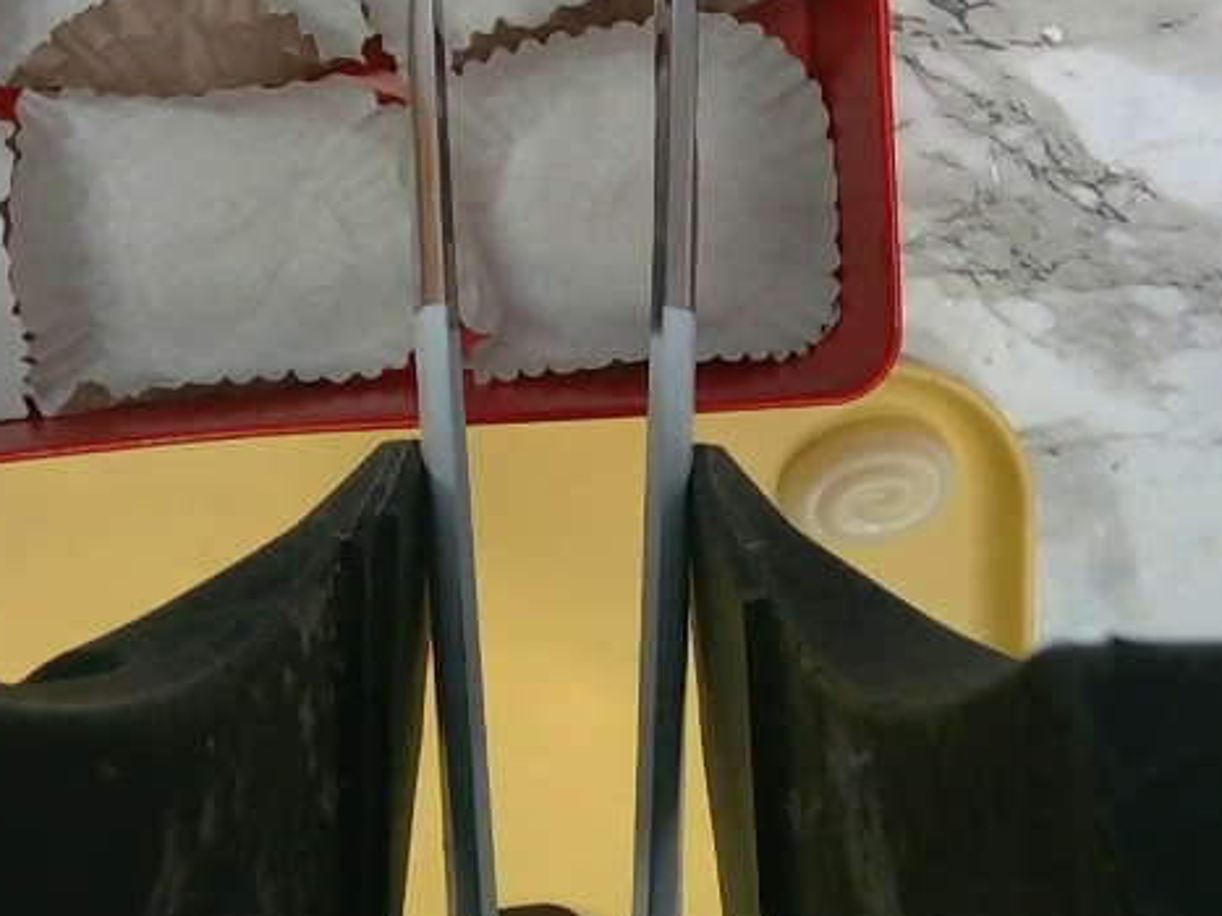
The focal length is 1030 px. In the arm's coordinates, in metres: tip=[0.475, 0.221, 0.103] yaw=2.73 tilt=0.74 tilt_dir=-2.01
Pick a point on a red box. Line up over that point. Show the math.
Red box: pixel (833, 24)
Spot straight below the gripper: (563, 432)
Offset right in the image ≈ 0.052 m
Offset up in the image ≈ 0.071 m
Image right, in the arm's axes = (cos(yaw), sin(yaw)) = (cos(2.73), sin(2.73)) = (-0.916, 0.400)
Image up, in the arm's axes = (-sin(yaw), cos(yaw)) = (-0.400, -0.916)
Move = offset right × image right + offset up × image up = 0.052 × (-0.916, 0.400) + 0.071 × (-0.400, -0.916) = (-0.076, -0.044) m
Goal = tip + move = (0.475, 0.221) + (-0.076, -0.044) = (0.399, 0.177) m
Length of the move = √((-0.076)² + (-0.044)²) = 0.088 m
Lined up before moving (within 0.02 m)? 0.088 ≥ 0.02, so no
